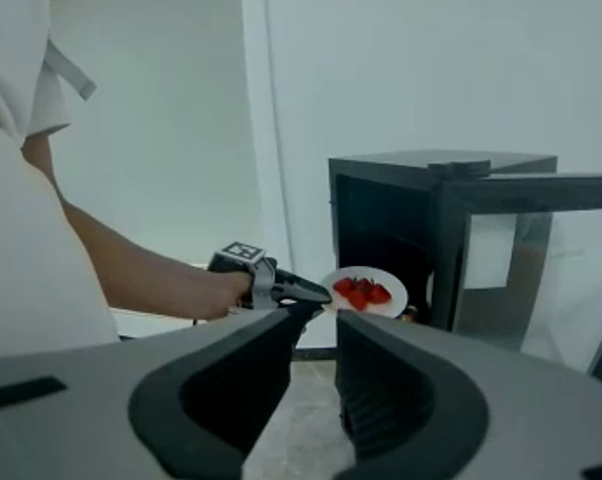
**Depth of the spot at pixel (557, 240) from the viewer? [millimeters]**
266

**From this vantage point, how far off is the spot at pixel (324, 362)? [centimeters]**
130.7

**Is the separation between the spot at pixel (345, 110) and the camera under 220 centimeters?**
yes

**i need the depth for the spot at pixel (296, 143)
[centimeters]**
98.0

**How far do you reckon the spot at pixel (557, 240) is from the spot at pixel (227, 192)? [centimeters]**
113.6

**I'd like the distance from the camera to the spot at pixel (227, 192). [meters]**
1.150

